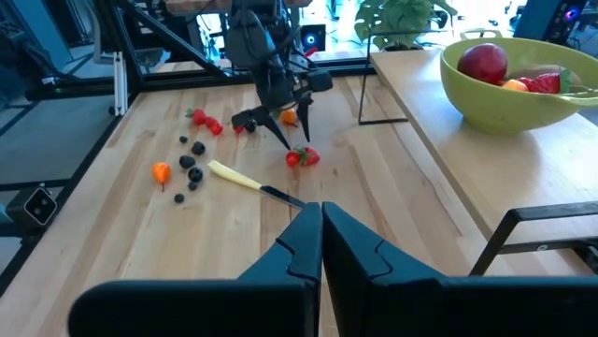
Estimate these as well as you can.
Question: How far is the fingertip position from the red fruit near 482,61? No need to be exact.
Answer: 30 cm

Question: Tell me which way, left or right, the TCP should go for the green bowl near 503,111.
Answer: right

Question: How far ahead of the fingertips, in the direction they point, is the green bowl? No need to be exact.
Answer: 19 cm

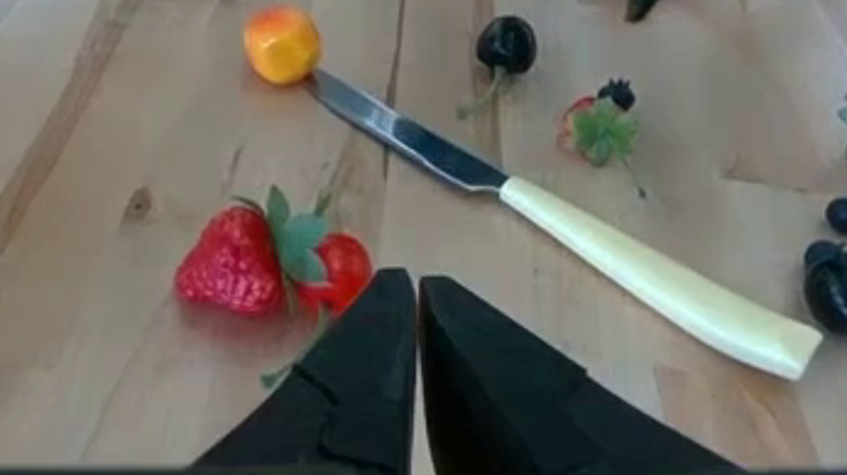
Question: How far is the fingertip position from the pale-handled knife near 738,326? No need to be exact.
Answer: 17 cm

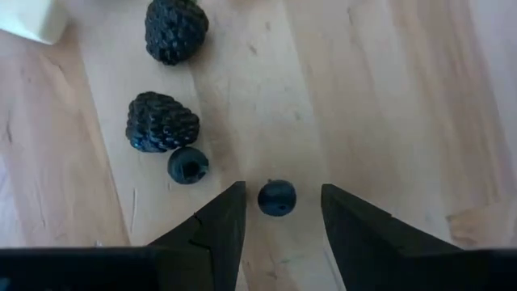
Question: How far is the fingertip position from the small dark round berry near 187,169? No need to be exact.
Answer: 4 cm

